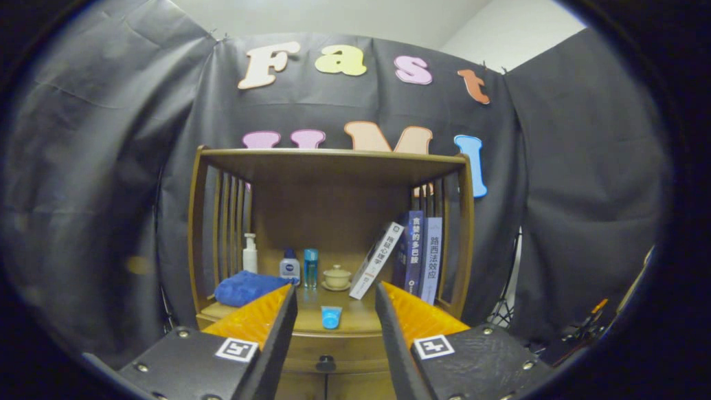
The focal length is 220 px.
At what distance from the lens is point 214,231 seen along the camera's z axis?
43.1 cm

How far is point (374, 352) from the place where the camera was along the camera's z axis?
0.337m

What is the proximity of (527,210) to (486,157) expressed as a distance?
391 millimetres

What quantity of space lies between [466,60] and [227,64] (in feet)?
4.548

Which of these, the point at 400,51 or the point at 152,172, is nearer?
the point at 152,172

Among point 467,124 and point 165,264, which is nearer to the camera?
point 165,264

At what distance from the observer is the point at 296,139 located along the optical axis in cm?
81.8

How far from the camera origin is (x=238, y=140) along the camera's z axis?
77.3 centimetres

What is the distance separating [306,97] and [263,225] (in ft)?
2.048

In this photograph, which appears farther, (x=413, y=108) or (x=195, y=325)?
(x=413, y=108)

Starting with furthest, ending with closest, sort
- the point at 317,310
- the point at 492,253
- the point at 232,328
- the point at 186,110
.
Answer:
1. the point at 492,253
2. the point at 186,110
3. the point at 317,310
4. the point at 232,328

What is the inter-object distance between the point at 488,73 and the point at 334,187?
4.351ft

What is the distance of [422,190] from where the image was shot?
65.6cm

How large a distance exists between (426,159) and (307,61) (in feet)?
2.939

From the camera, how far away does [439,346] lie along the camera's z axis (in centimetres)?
6.0

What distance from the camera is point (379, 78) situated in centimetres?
91.5

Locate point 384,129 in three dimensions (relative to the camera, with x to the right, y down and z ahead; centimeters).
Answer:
(12.2, -33.0, 87.8)

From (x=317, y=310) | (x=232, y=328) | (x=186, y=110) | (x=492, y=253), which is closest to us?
(x=232, y=328)

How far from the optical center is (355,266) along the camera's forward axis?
71.1cm

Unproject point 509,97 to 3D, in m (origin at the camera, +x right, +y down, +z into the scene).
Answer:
(0.982, -0.727, 1.012)

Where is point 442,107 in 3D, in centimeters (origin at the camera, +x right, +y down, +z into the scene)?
(42.1, -50.1, 93.4)

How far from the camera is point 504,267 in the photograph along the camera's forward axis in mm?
874

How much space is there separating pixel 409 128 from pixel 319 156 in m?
0.611
